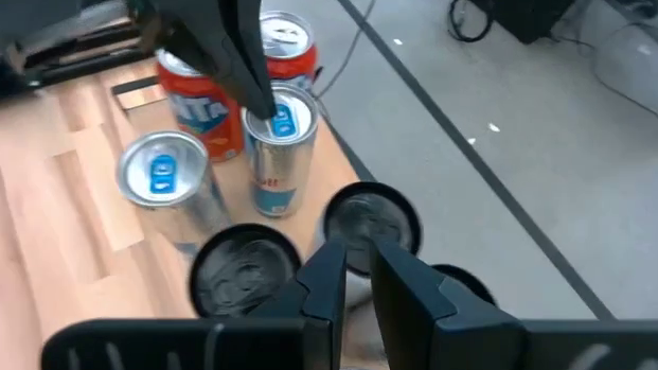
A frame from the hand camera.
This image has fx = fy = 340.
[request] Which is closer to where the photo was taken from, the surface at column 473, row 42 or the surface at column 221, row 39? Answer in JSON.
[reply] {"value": "surface at column 221, row 39"}
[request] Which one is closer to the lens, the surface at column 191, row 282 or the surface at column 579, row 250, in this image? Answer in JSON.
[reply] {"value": "surface at column 191, row 282"}
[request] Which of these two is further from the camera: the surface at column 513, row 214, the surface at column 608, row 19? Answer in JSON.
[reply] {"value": "surface at column 608, row 19"}
